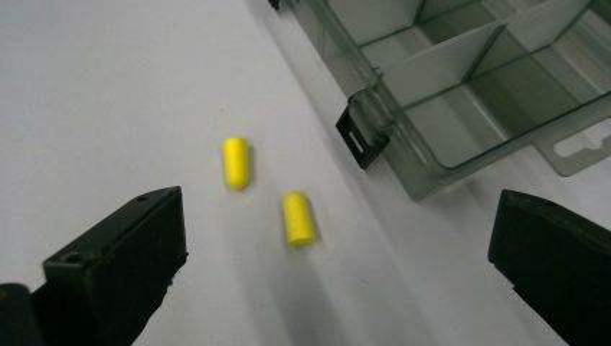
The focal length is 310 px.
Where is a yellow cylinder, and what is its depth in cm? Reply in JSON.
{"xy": [297, 219], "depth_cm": 13.8}
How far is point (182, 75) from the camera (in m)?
0.184
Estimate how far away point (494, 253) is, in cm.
8.1
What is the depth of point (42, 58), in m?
0.194
